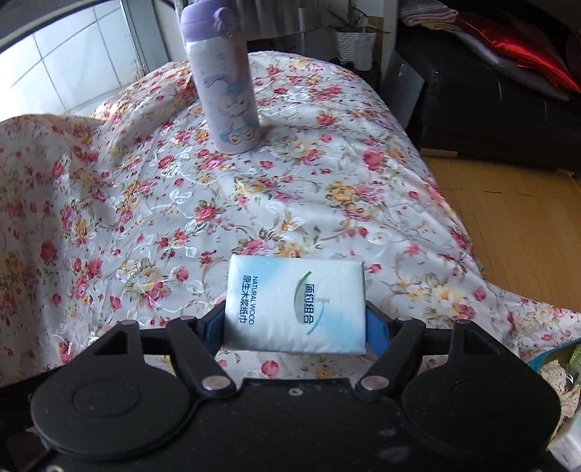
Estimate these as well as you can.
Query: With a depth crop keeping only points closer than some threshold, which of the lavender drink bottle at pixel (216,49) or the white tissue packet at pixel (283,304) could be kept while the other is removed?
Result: the white tissue packet
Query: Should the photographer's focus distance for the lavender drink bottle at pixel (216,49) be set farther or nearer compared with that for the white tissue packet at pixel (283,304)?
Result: farther
